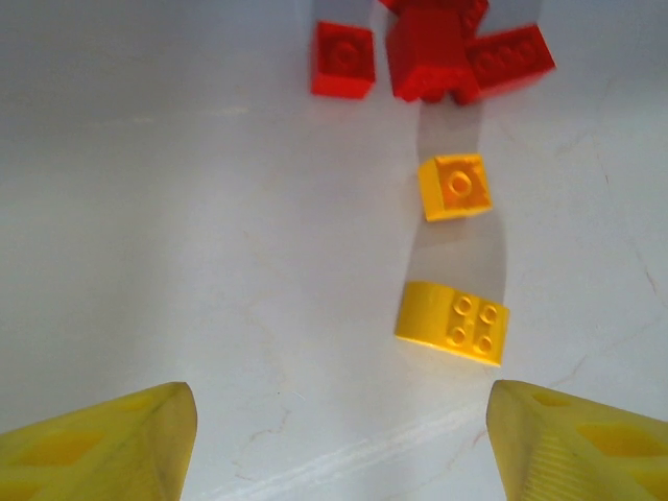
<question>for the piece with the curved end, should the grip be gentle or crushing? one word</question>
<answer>Gentle</answer>
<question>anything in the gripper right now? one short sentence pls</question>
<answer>No, the gripper is open and isn't holding anything.</answer>
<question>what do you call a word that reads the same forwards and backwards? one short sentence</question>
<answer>It's called a palindrome.</answer>
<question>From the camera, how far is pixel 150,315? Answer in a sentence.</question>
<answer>The range from the camera to pixel 150,315 is 18.8 centimetres.</answer>
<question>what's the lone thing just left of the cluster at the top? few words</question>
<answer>a small red toy brick</answer>
